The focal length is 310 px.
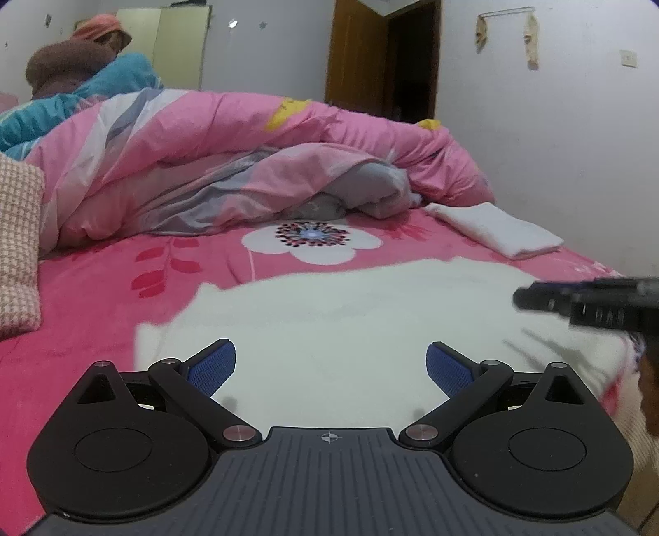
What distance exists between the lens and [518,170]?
56.76 inches

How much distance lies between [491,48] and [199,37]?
1.970m

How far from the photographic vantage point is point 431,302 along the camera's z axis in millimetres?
293

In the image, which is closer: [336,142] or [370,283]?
[370,283]

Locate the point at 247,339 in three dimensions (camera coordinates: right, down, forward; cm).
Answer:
(-6.1, 4.9, 21.9)

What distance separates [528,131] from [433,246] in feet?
4.492

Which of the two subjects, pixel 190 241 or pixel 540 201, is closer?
pixel 190 241

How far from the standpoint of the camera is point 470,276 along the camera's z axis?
0.367 meters

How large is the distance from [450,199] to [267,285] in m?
0.756

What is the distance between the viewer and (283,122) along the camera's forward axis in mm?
586

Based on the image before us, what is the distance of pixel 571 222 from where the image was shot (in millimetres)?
1182

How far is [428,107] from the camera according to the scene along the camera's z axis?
2109 mm

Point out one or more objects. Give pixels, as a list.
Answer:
- checked cloth (19,248)

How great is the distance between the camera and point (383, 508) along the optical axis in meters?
0.042

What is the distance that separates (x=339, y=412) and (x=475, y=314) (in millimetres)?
181

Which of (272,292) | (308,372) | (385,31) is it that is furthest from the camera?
(385,31)

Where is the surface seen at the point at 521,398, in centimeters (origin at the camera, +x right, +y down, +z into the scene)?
(6.2, 4.1, 8.1)

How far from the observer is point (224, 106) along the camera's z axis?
501mm
